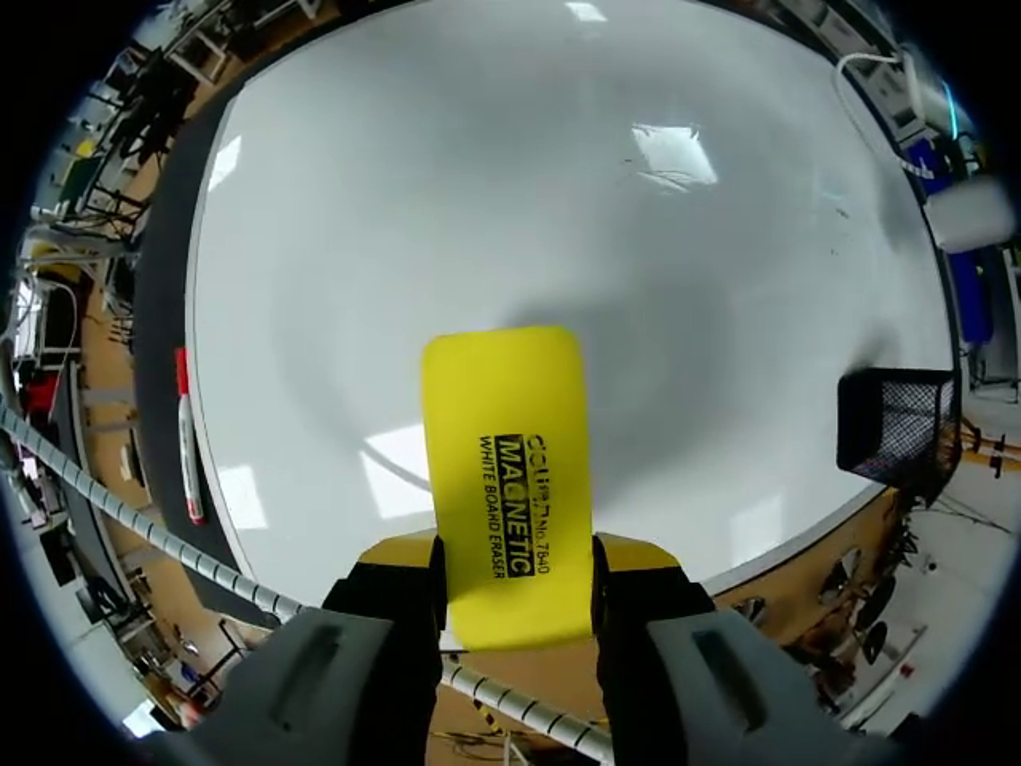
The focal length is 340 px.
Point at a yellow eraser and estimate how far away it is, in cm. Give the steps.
Pixel: (501, 390)
Edge pixels: (433, 493), (589, 483)
Span in pixels = sqrt((589 - 433)^2 + (493 - 483)^2) = 156 px
Physical span: about 4.6 cm
Depth = focal length * physical span / span in pixels = 340 * 4.6 / 156 = 10.0 cm
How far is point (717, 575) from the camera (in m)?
0.172
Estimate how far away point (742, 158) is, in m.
0.156
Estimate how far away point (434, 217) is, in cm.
16.5
